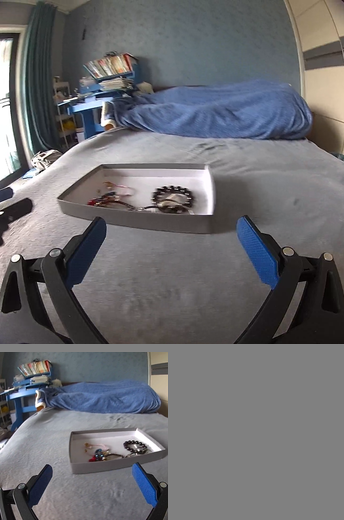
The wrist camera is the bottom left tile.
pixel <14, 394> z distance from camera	1.15 m
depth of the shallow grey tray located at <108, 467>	0.23 m
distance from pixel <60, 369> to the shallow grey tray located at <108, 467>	1.80 m
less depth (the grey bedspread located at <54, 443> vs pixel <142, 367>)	The grey bedspread located at <54, 443>
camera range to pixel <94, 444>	0.35 m
